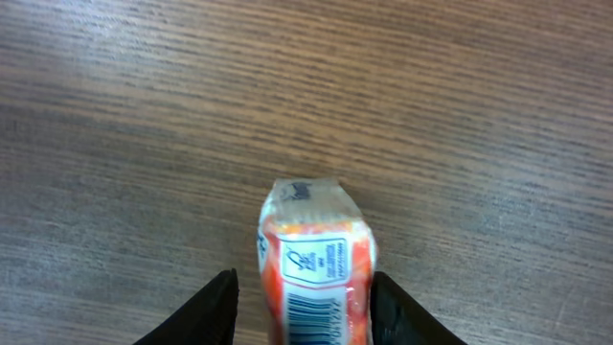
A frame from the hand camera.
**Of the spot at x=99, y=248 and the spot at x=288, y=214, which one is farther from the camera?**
That's the spot at x=99, y=248.

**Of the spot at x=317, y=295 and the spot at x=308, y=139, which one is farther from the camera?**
That's the spot at x=308, y=139.

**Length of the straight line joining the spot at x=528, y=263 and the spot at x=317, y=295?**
Estimated: 10 cm.

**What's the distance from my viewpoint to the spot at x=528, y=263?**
Approximately 13 cm.

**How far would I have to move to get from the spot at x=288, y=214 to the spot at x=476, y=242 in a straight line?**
roughly 9 cm

